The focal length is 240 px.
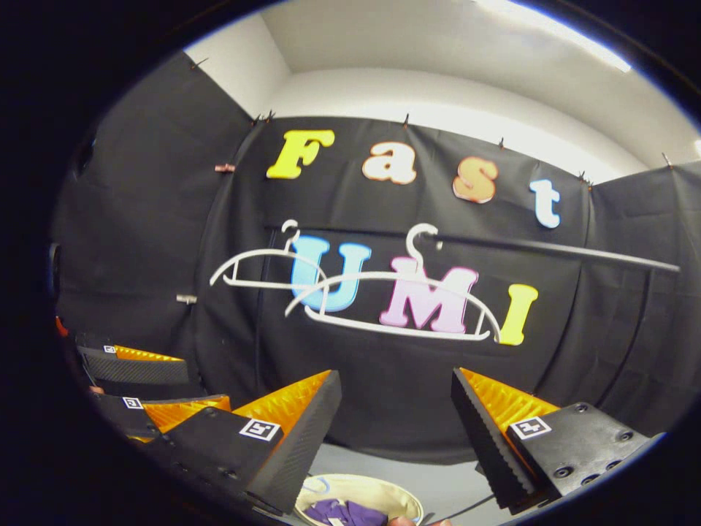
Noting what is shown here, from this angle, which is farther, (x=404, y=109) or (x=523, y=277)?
(x=404, y=109)

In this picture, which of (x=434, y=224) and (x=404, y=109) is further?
(x=404, y=109)

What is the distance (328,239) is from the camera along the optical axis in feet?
2.99

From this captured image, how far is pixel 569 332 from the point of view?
718 millimetres

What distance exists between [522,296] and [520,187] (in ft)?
1.91

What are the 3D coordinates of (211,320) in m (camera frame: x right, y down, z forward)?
(-0.688, 0.299, 0.961)

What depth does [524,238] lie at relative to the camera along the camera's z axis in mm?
811

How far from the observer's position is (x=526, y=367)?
29.81 inches

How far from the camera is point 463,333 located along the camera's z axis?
81.4cm

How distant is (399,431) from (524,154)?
1681 mm

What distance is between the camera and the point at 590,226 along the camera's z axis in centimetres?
72.3

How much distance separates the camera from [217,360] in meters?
0.96

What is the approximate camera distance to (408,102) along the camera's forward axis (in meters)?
1.31

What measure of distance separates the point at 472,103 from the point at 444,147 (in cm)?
94.6

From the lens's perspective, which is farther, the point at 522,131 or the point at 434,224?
the point at 522,131

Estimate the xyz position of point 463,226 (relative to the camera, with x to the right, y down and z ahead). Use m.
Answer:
(0.454, -0.175, 0.860)

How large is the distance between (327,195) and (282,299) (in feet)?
1.70
